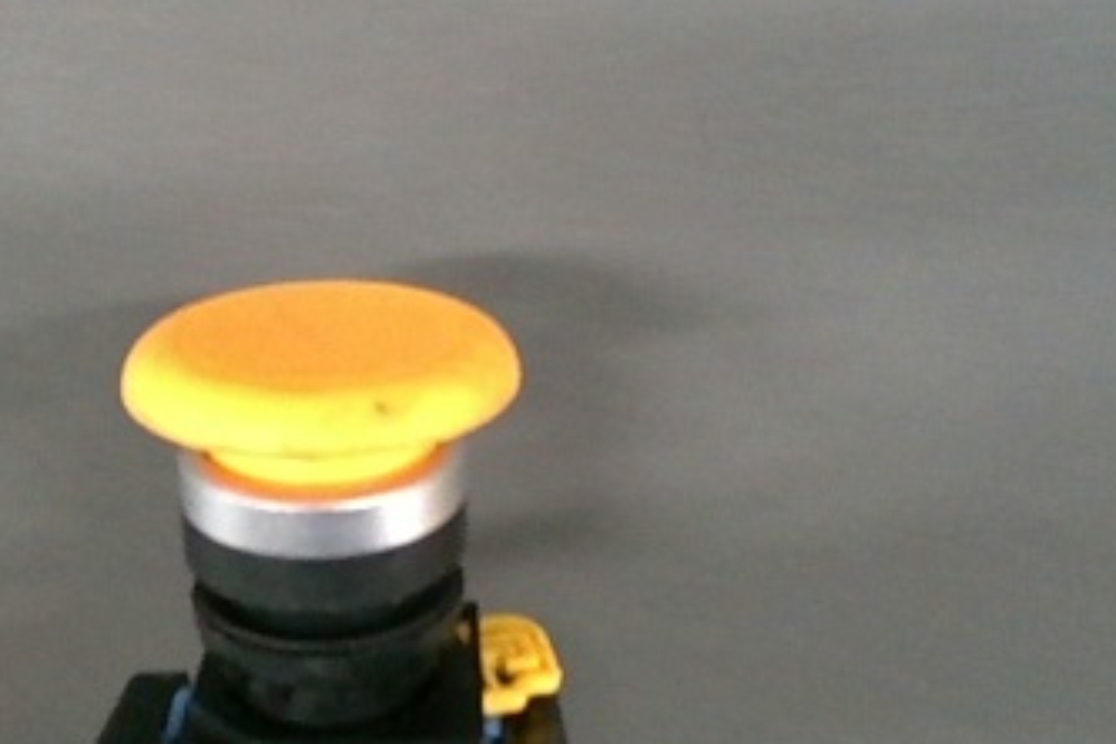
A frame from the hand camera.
the dark yellow-capped button at pixel (310, 387) width across	0.042 m
